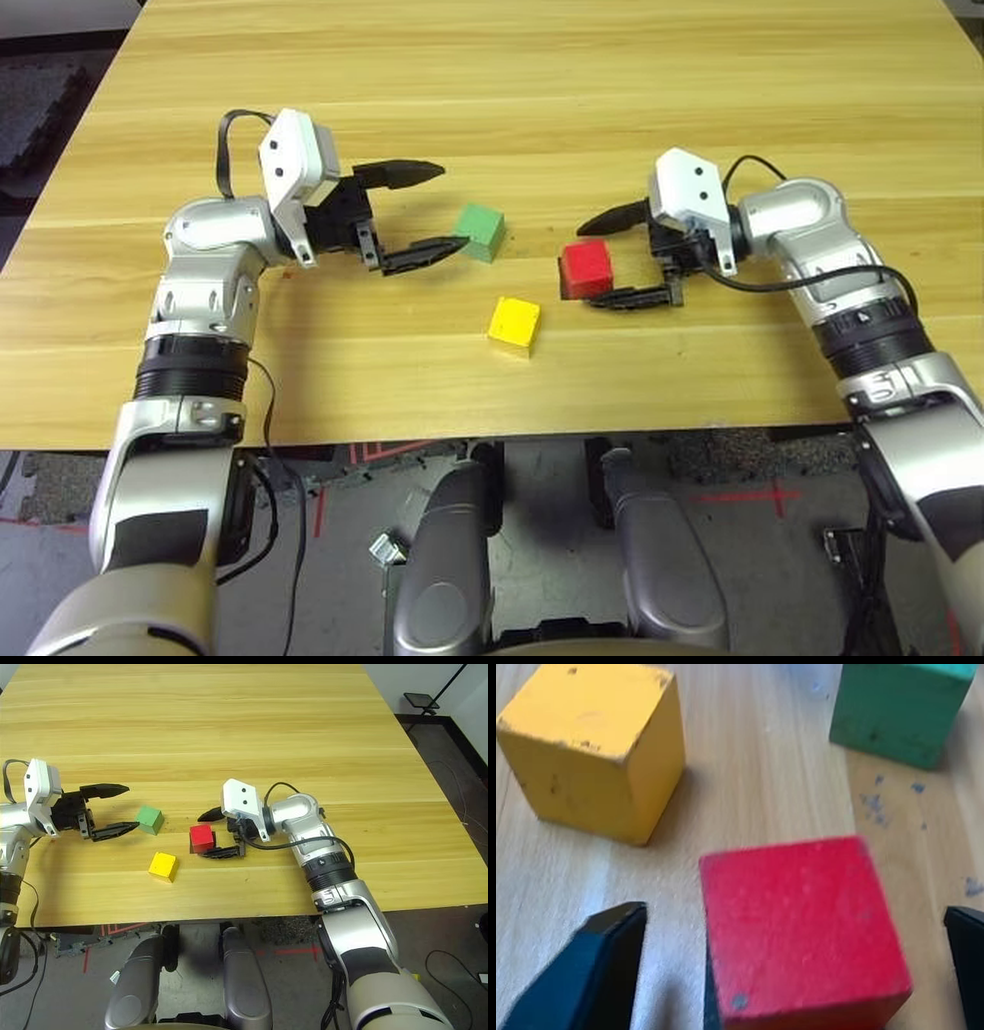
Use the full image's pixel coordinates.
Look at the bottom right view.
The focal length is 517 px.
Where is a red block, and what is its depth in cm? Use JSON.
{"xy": [800, 930], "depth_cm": 11.6}
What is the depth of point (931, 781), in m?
0.189
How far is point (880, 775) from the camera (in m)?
0.191
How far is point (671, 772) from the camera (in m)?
0.178
